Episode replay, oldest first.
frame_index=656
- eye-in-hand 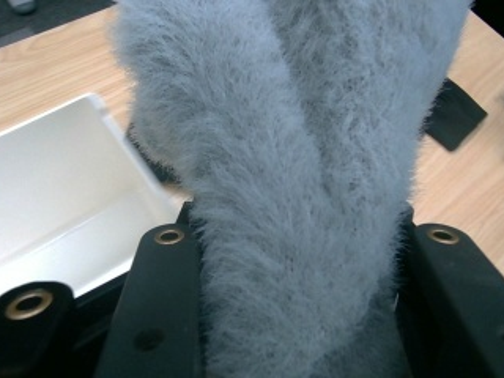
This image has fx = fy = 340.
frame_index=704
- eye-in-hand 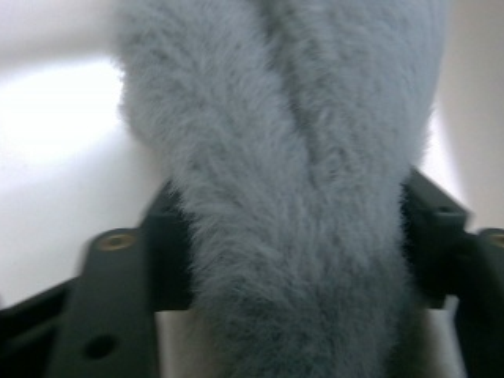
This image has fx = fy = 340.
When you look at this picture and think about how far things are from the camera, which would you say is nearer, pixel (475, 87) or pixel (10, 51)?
pixel (10, 51)
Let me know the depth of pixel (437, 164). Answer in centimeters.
16.8 centimetres
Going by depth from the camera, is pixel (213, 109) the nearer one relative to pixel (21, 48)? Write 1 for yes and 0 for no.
1
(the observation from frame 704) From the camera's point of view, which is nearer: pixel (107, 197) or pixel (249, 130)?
pixel (249, 130)
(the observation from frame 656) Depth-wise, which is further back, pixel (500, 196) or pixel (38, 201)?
pixel (500, 196)
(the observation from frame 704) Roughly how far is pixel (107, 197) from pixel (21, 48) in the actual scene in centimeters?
6.2 centimetres
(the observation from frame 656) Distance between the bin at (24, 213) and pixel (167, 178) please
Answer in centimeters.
12.5 centimetres
